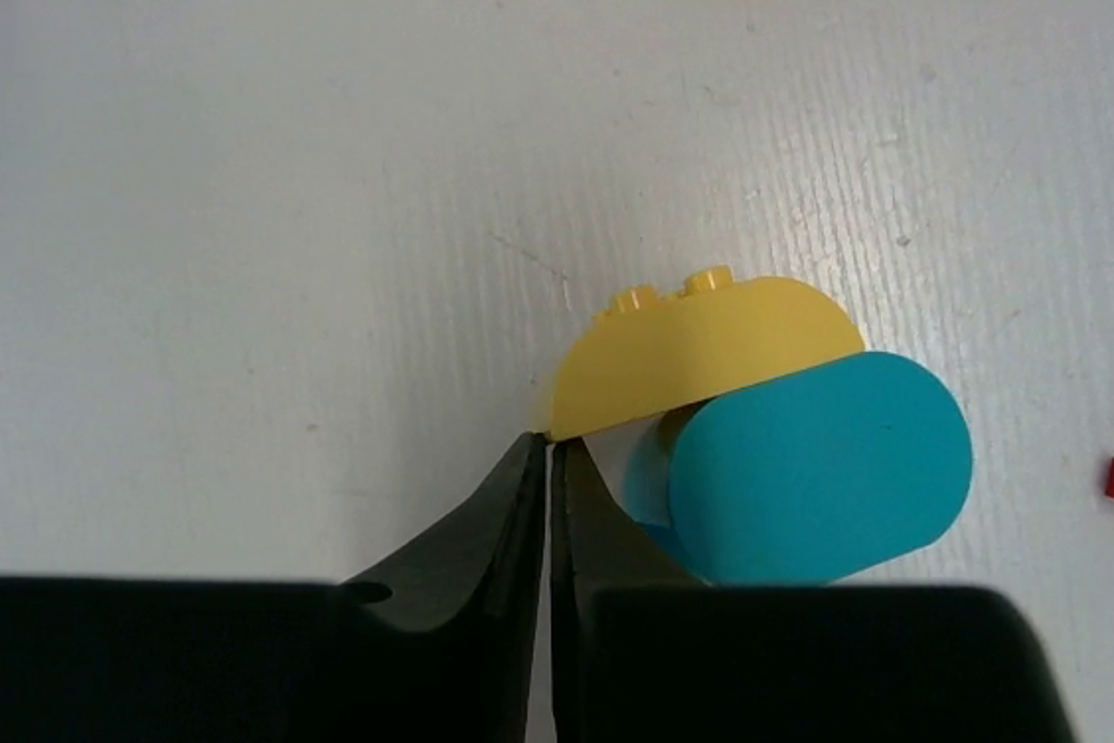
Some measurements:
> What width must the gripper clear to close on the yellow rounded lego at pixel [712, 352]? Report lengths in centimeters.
2.0
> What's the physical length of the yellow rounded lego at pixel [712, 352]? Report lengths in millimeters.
55
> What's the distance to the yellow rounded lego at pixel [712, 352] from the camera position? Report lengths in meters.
0.140
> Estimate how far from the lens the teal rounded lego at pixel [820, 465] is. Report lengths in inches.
5.5
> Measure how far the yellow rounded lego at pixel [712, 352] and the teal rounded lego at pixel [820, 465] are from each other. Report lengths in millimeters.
28
